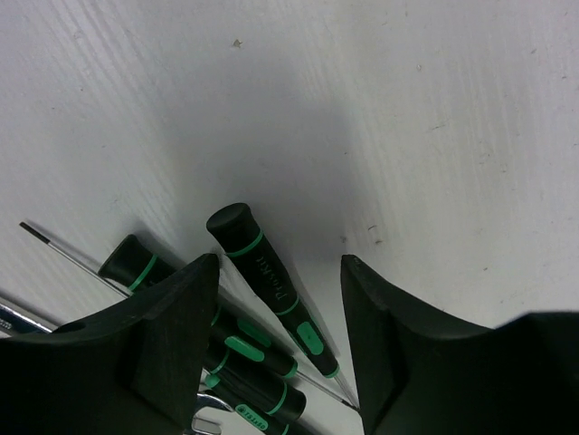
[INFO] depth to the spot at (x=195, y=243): 14.7 centimetres
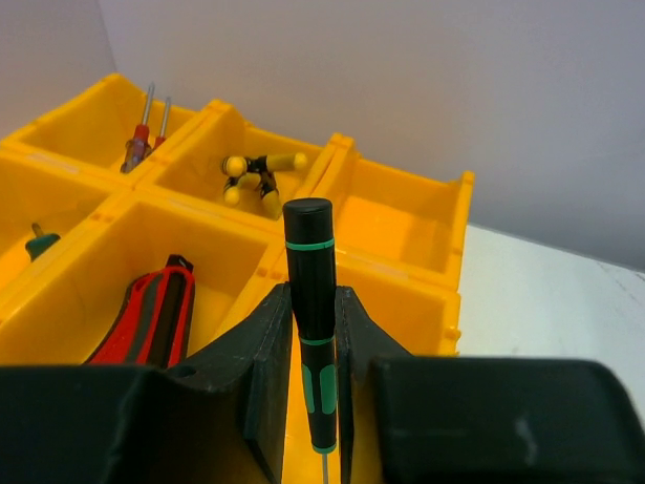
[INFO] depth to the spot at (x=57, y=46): 38.5 centimetres
